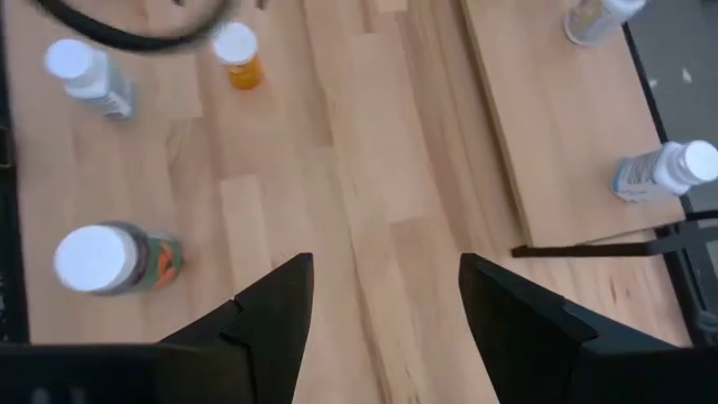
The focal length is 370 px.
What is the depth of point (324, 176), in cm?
42.2
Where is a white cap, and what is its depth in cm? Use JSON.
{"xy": [95, 254], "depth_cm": 27.2}
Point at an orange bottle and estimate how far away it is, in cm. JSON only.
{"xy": [236, 38], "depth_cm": 36.7}
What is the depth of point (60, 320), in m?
0.363
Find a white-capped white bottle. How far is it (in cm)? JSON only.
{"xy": [79, 63], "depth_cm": 32.7}
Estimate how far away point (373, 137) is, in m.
0.438
